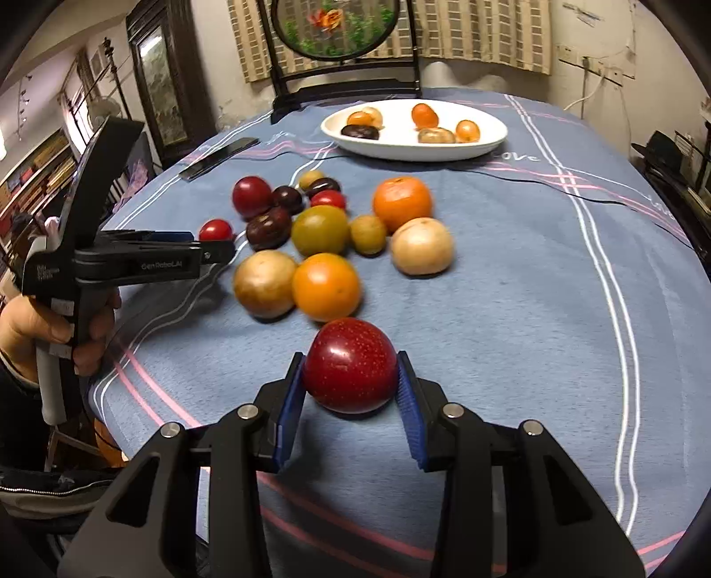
> I need to know which of the spot at x=561, y=224 and the spot at x=189, y=267 is farther from the camera.
the spot at x=561, y=224
> I need to know which of the spot at x=428, y=154 and the spot at x=431, y=391 is farther from the camera.
the spot at x=428, y=154
> I need to know which of the spot at x=243, y=86 and the spot at x=388, y=324 is farther from the camera.
the spot at x=243, y=86
> Calculate the distance from the spot at x=561, y=224 to the spot at x=558, y=384. A rough figure will do.
around 15 cm
> What is the distance between the spot at x=388, y=324 and the spot at x=428, y=154, measured point to point? A rough figure will do.
around 19 cm
